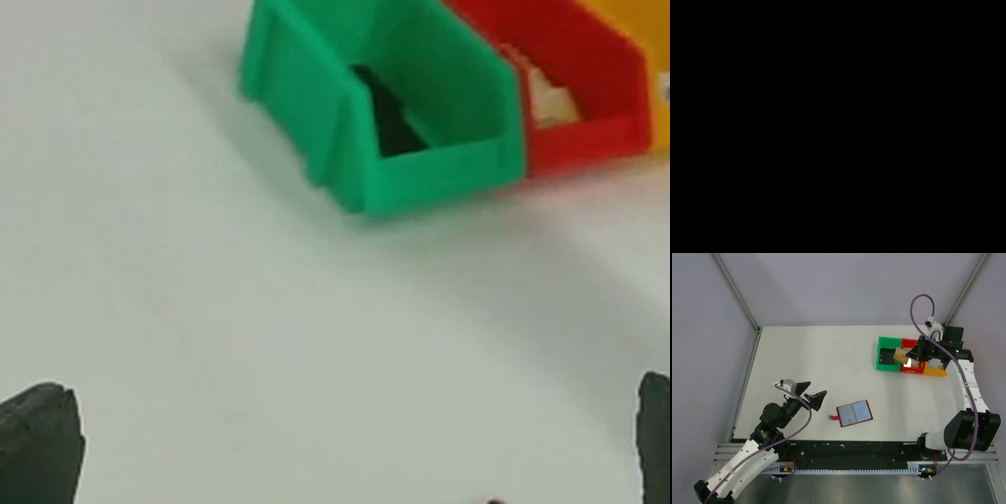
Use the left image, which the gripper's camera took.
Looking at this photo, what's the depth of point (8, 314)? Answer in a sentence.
The z-distance from the camera to point (8, 314) is 0.450 m.

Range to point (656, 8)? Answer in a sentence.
Point (656, 8) has a depth from the camera of 0.766 m.

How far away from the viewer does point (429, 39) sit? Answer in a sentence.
The distance between the lens and point (429, 39) is 0.634 m.

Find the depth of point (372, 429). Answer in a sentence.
The depth of point (372, 429) is 0.452 m.

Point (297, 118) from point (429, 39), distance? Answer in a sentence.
Measured in 3D, the distance from point (297, 118) to point (429, 39) is 0.112 m.

